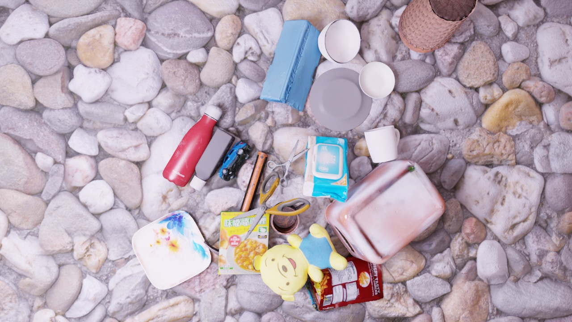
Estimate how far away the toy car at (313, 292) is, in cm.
114.3
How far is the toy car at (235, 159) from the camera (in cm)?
113.4
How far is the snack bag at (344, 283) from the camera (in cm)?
112.4
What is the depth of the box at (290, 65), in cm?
114.6
